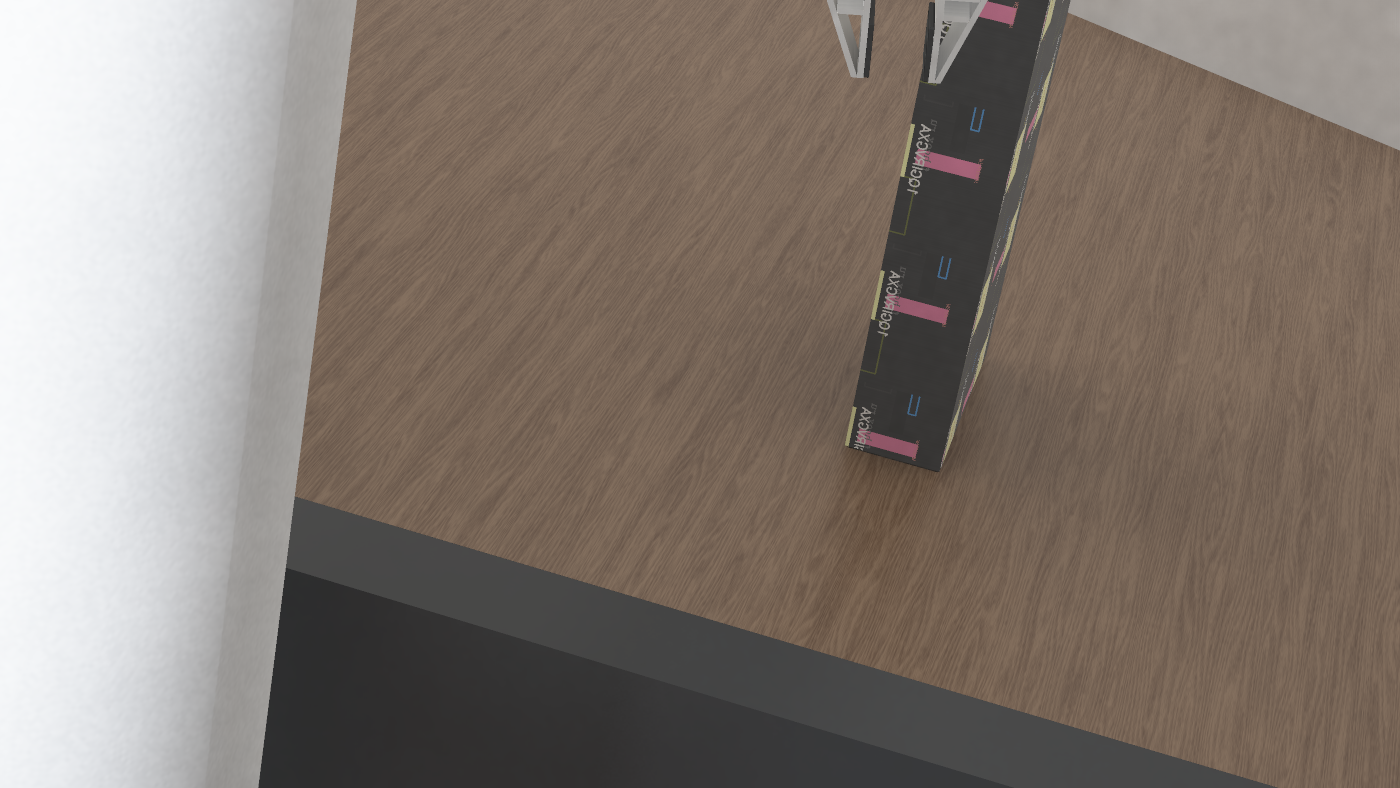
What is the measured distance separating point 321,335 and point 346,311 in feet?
0.191

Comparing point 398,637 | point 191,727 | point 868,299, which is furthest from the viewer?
point 868,299

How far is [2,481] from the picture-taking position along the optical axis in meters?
0.212

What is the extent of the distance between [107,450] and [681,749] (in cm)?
19.9

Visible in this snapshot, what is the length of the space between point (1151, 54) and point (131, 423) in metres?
3.334

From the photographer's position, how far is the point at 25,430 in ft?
0.690

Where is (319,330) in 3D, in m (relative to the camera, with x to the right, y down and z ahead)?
(-0.400, -0.067, 2.467)

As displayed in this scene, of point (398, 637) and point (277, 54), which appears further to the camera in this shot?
point (398, 637)

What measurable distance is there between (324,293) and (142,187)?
235.7cm

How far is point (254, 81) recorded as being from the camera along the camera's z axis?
0.208 metres

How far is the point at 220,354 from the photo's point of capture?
219mm

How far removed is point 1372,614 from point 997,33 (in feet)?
2.237

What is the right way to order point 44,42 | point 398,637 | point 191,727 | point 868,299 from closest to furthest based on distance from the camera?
point 44,42 < point 191,727 < point 398,637 < point 868,299

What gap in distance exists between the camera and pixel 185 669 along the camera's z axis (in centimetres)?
23.4

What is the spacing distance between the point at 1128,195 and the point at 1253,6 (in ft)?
1.603

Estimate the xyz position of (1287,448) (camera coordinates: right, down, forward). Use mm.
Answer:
(635, 59, 2538)

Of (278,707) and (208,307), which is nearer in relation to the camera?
(208,307)

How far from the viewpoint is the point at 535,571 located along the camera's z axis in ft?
1.357

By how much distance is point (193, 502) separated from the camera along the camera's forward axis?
22.5 centimetres

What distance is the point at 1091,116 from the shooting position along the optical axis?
10.544ft

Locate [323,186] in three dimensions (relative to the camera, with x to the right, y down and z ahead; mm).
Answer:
(-36, -20, 228)

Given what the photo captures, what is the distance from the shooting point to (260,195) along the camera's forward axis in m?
0.215
